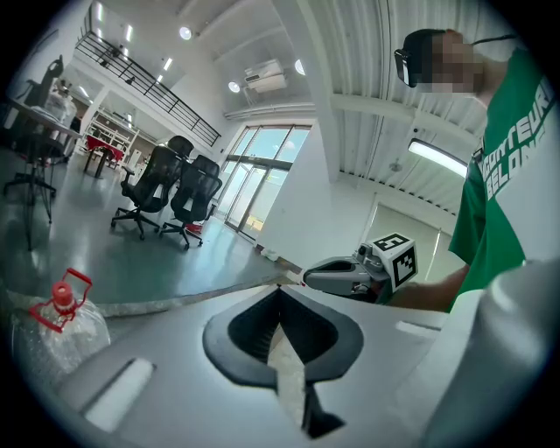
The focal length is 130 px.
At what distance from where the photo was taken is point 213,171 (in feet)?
4.532

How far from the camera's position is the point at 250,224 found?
4.175m

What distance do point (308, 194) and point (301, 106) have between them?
322.6 cm

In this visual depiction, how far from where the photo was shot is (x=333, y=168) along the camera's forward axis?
8.588 ft

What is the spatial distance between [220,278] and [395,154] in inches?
119.97

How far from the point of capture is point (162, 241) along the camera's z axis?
130.9 cm

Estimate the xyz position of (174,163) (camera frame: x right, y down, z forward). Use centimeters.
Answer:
(-112.7, -62.4, 114.2)

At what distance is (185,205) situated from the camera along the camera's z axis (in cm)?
139.9

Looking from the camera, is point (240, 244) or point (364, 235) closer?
point (364, 235)

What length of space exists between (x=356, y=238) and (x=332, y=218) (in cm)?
68.6

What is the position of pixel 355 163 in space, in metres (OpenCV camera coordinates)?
(1.574, -1.193, 2.385)

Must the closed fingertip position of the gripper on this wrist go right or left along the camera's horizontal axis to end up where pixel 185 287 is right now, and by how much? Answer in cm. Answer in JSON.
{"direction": "left", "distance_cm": 78.7}

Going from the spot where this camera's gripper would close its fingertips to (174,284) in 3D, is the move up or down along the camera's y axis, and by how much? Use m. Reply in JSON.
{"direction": "down", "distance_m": 0.464}

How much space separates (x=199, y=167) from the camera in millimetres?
1304

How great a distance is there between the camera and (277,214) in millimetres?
3487

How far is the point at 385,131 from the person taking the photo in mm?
1352

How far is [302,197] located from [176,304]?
10.343 feet

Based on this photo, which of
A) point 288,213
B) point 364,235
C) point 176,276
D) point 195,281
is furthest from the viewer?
point 288,213

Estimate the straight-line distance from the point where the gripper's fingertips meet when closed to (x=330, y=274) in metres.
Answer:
0.131

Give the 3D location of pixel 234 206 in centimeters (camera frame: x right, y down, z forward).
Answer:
(-162.1, -54.7, 469.5)

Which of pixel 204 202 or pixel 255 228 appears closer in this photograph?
pixel 204 202

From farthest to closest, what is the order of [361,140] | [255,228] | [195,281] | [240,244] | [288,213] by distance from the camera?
[255,228], [288,213], [240,244], [361,140], [195,281]

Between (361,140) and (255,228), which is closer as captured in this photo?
(361,140)

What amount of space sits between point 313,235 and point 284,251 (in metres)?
0.796

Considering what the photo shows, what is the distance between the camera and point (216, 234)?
2.916 metres

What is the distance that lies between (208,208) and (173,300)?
130.3 cm

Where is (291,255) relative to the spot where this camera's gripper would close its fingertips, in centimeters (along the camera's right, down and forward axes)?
(29.1, 76.0, 297.9)
